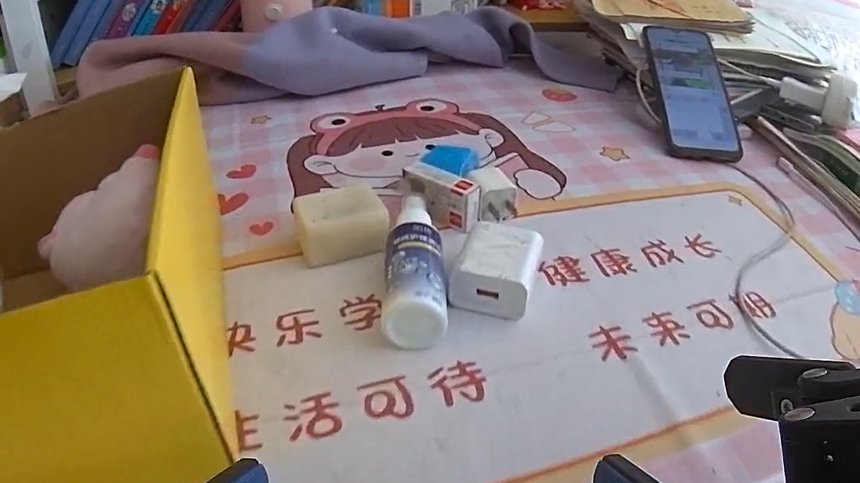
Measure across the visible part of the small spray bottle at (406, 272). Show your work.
Real size ≈ 3.0 cm
Edges: (385, 272), (444, 272)
Size in the image = 444 − 385 = 59 px
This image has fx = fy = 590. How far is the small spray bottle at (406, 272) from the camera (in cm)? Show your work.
Depth = focal length × real size / size in the image = 590 × 3.0 / 59 = 30.0 cm
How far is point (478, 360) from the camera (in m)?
0.297
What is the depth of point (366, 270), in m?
0.352
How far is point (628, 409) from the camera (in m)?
0.274
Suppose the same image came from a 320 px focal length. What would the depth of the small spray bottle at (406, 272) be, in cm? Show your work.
Depth = focal length × real size / size in the image = 320 × 3.0 / 59 = 16.3 cm
